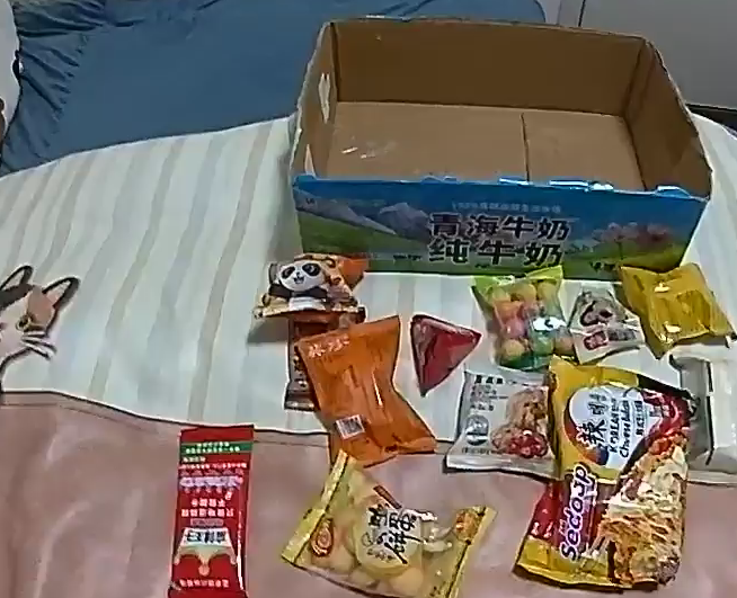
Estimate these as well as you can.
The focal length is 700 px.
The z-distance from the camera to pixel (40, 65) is 111.5 cm.
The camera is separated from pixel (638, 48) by 63.6 cm.
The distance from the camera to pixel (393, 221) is 53.7 cm.
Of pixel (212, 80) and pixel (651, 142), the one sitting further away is pixel (212, 80).
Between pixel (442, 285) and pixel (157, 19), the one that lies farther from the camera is pixel (157, 19).
